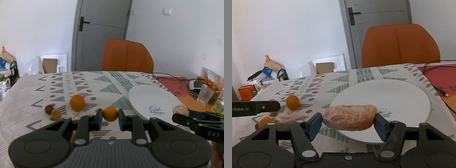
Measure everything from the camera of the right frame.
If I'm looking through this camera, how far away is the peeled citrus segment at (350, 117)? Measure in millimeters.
122 millimeters
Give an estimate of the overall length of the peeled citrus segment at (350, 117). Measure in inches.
1.9 inches
